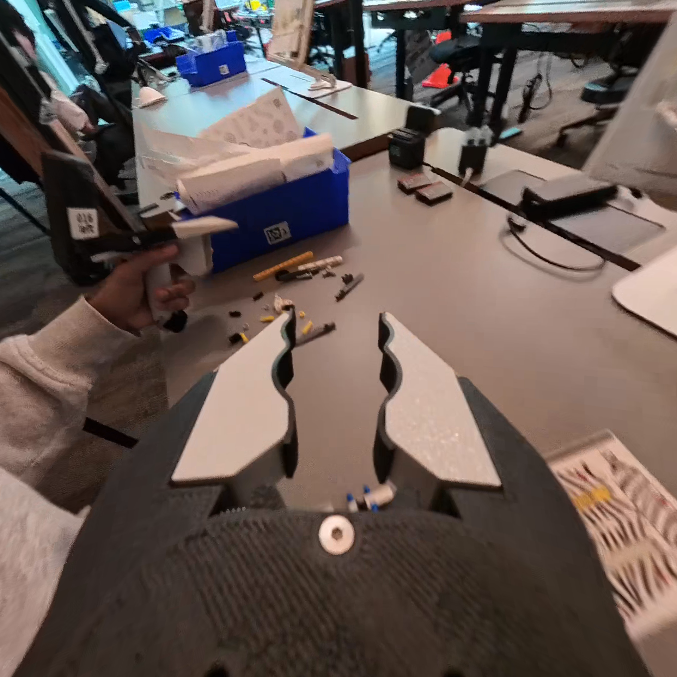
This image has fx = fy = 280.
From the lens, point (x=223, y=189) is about 40.5 cm away.
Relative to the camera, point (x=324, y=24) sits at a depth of 353.9 cm.
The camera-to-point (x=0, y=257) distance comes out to 224.3 cm.
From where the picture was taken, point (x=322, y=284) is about 43.1 cm away.
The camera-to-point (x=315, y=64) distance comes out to 407.7 cm.
